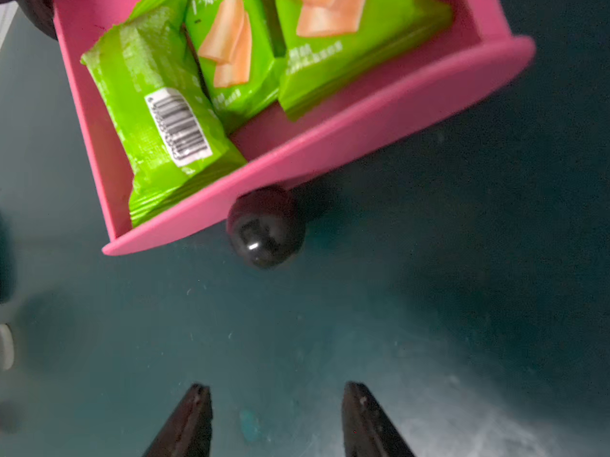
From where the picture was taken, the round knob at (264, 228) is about 11.6 cm away.
